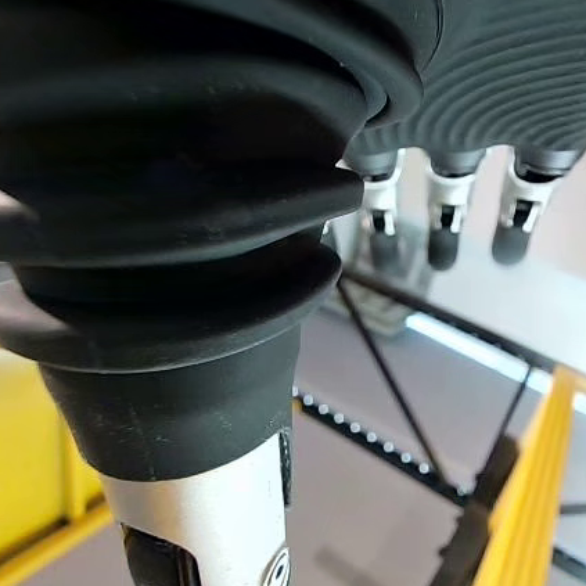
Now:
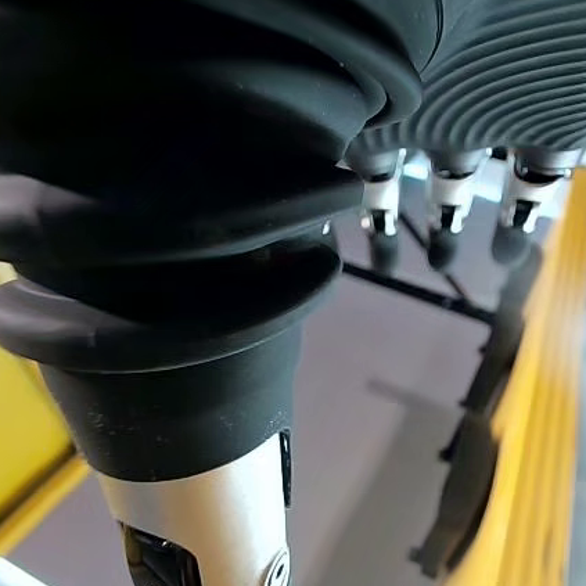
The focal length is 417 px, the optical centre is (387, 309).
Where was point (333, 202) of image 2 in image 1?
on the gripper
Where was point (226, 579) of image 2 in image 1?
moved
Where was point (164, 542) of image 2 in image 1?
on the gripper
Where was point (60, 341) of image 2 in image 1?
on the gripper
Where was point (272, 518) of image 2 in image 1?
on the gripper
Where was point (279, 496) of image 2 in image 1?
on the gripper
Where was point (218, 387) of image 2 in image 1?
on the gripper
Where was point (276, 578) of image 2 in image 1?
on the gripper
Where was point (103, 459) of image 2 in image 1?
on the gripper
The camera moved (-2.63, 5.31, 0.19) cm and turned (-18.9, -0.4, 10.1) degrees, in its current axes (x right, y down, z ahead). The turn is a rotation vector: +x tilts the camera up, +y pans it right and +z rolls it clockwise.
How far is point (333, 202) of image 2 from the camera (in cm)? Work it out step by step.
Match in image 1: it moves with the camera, so can't triangulate
Estimated depth ≈ 6.7 cm
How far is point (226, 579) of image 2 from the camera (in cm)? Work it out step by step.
Match in image 1: it moved, so can't triangulate
Estimated depth ≈ 9.2 cm
